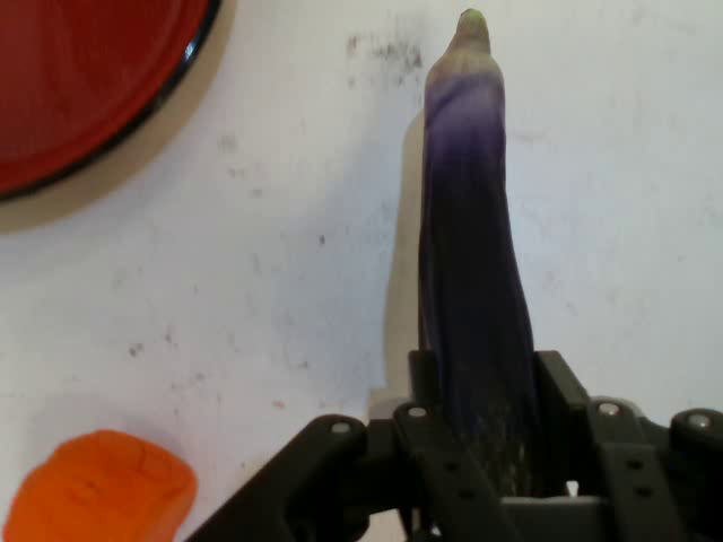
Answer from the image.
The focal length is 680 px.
the eggplant near x=472, y=261 or pixel x=60, y=194 farther away - Pixel x=60, y=194.
pixel x=284, y=114–the eggplant near x=472, y=261 distance - 16.0 centimetres.
lens-to-pixel x=151, y=134 distance - 31.0 centimetres.
pixel x=148, y=224 z-depth - 30.7 centimetres.
viewer distance to pixel x=8, y=268 - 30.9 centimetres.
